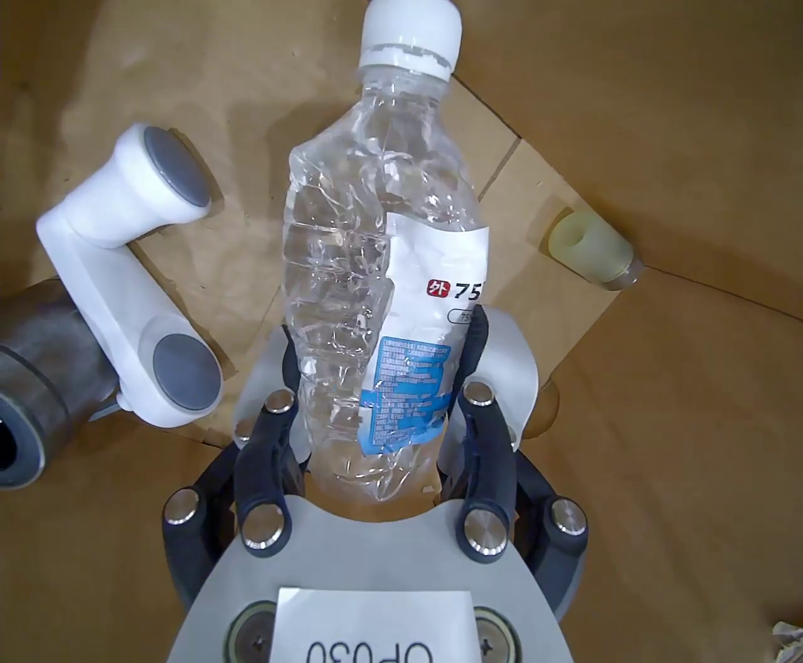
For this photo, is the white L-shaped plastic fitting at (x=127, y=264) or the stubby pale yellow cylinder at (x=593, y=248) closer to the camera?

the white L-shaped plastic fitting

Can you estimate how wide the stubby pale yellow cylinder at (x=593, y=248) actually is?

2.7 centimeters

